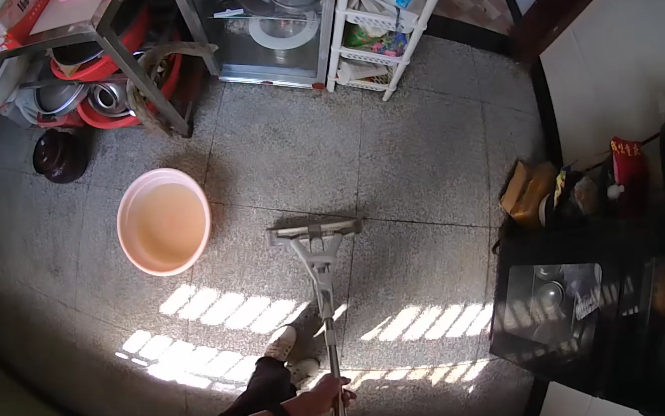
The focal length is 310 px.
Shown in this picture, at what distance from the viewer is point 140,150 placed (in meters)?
1.152

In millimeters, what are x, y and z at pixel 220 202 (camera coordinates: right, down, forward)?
(-435, -17, 1146)

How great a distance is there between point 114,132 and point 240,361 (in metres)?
1.157

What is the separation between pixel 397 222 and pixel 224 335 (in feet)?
2.677

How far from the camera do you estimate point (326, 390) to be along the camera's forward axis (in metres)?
0.484

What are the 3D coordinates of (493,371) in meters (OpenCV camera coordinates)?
(0.771, 0.790, 1.169)

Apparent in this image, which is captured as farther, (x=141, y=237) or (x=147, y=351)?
(x=147, y=351)

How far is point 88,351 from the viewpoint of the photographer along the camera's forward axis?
3.271 feet

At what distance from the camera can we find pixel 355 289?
1154 mm

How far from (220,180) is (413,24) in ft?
2.980

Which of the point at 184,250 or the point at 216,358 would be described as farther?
the point at 216,358

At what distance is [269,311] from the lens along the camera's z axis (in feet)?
3.657

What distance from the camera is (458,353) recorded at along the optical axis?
1168mm

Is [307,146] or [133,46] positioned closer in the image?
[133,46]

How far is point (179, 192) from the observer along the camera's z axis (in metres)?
0.951

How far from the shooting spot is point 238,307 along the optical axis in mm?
1100

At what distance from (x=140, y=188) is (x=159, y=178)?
0.081 meters

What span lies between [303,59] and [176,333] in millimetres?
1314

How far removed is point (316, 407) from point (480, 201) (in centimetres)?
111.6

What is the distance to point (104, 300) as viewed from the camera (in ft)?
3.396

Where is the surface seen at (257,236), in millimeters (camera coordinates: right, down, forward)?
(-280, 108, 1138)
